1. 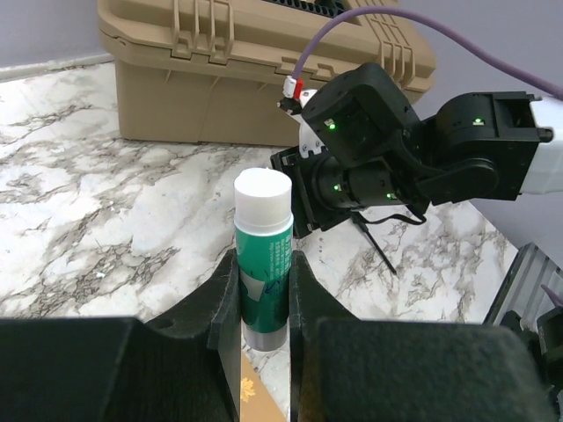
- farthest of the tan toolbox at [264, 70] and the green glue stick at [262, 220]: The tan toolbox.
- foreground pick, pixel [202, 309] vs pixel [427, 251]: Pixel [202, 309].
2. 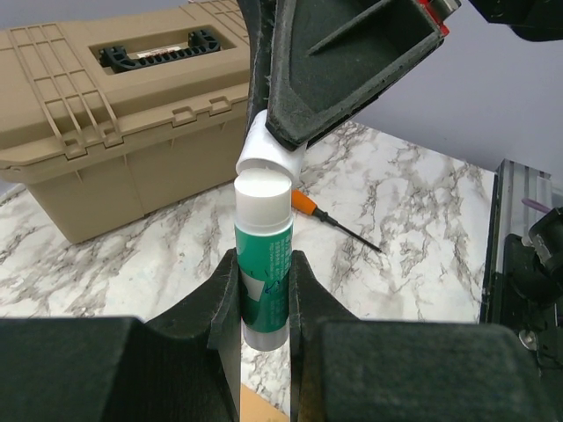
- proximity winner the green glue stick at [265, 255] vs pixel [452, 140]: The green glue stick at [265, 255].
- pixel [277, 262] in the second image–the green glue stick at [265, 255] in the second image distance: 5 mm.
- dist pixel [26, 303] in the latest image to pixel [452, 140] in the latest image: 792 mm.
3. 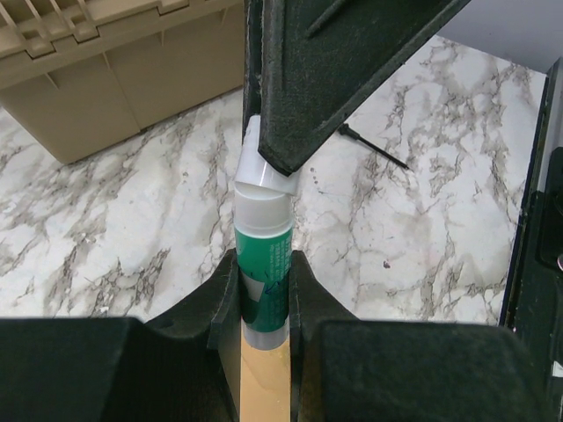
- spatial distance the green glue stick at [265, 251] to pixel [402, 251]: 350 mm.
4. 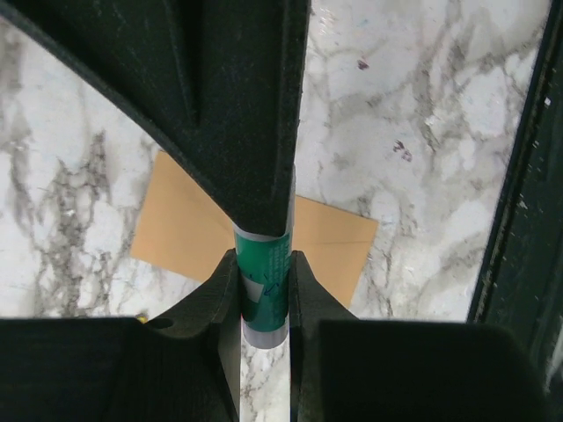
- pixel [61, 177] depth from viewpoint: 352 mm.
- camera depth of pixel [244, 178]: 89 mm.
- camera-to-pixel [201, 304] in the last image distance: 88 mm.
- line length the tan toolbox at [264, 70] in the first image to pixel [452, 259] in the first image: 463 mm.
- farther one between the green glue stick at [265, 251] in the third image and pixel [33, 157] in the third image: Pixel [33, 157] in the third image.
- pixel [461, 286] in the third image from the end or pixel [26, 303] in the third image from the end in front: Pixel [26, 303] in the third image from the end.
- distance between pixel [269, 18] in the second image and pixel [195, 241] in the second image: 410 mm.
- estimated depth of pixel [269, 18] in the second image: 149 mm.
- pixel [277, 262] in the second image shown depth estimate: 113 mm.
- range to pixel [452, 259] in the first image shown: 616 mm.
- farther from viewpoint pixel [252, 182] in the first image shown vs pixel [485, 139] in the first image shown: Pixel [485, 139] in the first image shown.
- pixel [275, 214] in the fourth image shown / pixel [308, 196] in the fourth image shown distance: 227 mm.
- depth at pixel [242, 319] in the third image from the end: 78 mm.
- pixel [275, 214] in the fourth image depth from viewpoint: 96 mm.
